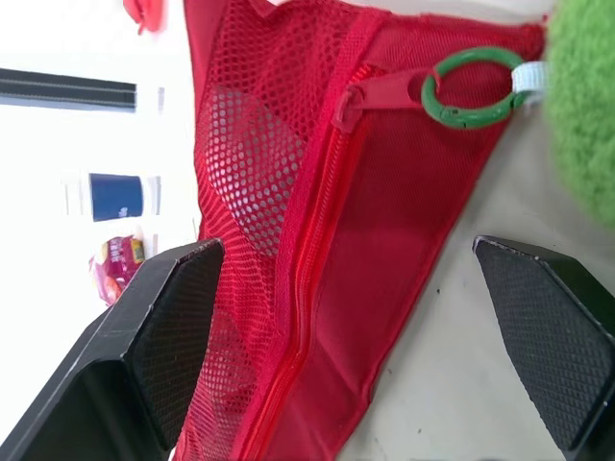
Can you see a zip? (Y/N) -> Y.
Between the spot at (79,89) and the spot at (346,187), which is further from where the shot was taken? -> spot at (79,89)
